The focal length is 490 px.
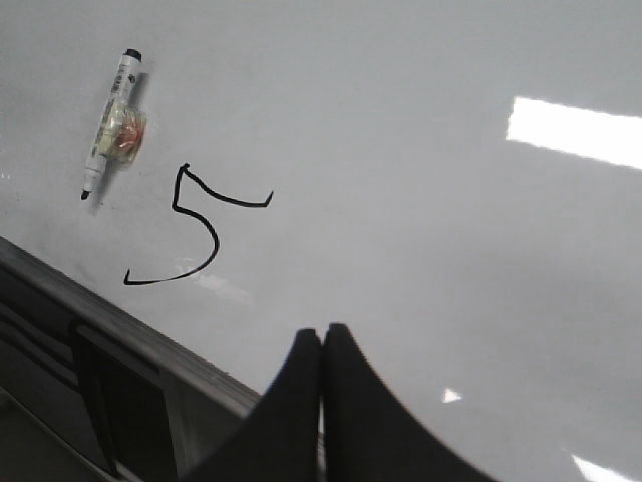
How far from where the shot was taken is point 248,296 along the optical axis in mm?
353

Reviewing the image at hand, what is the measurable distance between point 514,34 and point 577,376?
0.706 feet

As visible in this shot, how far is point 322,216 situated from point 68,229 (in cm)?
23.4

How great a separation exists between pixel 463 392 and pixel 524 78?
199 millimetres

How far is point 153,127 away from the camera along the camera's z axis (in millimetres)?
423

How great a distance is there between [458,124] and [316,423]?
0.924 feet

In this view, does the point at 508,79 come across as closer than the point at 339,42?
Yes

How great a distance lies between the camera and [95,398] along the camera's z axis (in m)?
0.615

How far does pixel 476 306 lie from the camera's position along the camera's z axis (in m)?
0.297

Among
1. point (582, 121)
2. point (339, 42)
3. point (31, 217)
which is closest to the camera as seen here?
point (582, 121)

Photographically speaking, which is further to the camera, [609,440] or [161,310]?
[161,310]

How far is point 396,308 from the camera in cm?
31.4

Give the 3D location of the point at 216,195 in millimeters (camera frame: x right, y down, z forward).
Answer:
(-85, -27, 383)

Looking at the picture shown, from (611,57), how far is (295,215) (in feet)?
0.730

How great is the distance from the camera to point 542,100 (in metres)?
0.309

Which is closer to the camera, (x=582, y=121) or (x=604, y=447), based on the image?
(x=604, y=447)

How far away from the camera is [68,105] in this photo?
1.528 feet

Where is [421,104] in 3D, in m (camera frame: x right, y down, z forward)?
(0.066, -0.086, 0.337)

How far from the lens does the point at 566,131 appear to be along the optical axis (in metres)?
0.300

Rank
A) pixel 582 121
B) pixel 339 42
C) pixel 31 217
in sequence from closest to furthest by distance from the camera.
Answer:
1. pixel 582 121
2. pixel 339 42
3. pixel 31 217

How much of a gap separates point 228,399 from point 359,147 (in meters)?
0.196

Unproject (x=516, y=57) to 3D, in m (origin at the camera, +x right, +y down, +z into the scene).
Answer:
(0.124, -0.112, 0.321)

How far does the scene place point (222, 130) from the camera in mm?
396
